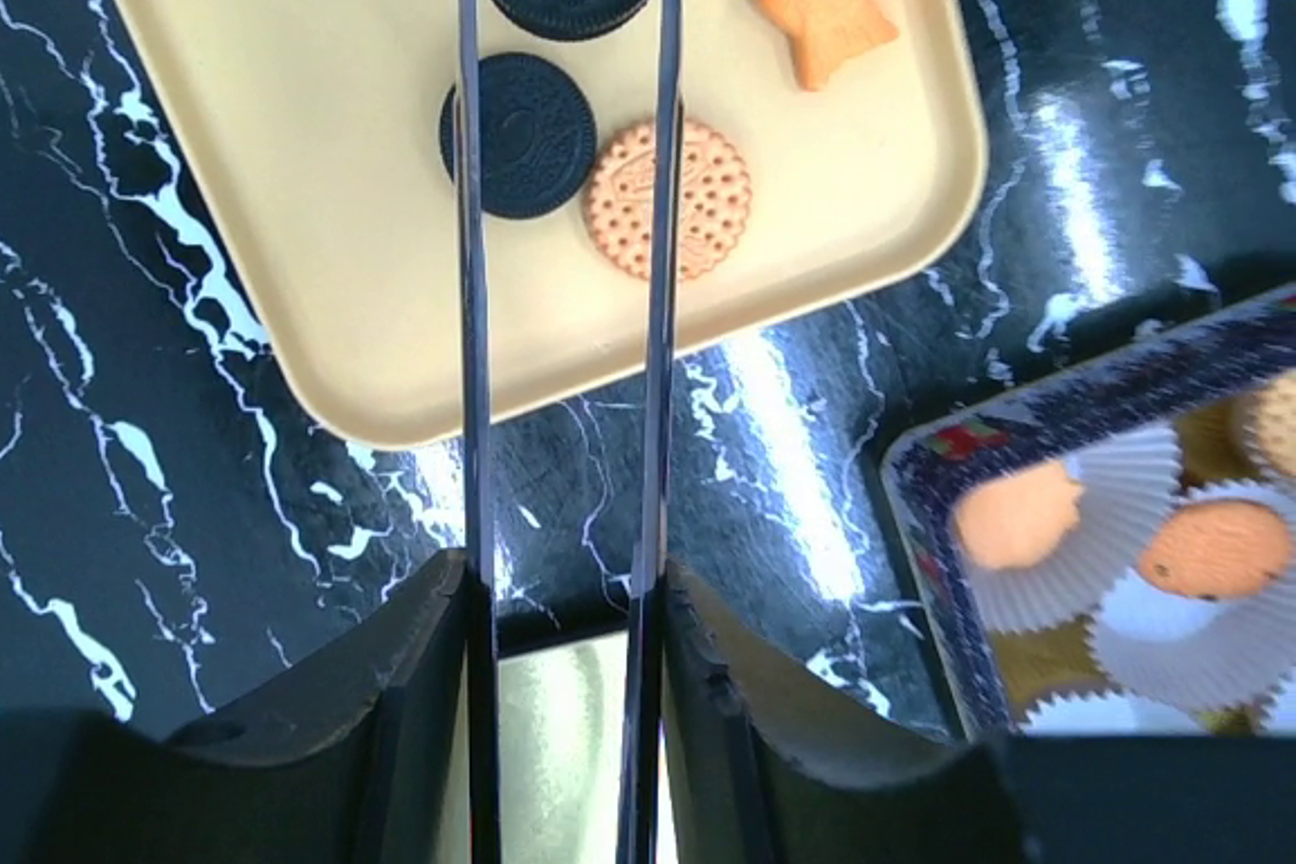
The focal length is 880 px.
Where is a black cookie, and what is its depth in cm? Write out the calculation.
Location: (535, 115)
Endpoints: (535, 56), (540, 215)
Size in pixels = sqrt((540 - 535)^2 + (215 - 56)^2) = 159 px
Physical size: about 4.4 cm
Distance = focal length * physical size / size in pixels = 880 * 4.4 / 159 = 24.4 cm
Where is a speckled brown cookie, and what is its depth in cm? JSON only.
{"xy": [1223, 550], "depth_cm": 27.4}
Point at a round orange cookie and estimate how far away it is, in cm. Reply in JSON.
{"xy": [715, 171], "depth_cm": 25.4}
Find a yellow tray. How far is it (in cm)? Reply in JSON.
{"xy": [295, 34], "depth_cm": 25.4}
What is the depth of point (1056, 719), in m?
0.280
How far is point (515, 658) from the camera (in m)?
0.311
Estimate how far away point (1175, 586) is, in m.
0.287
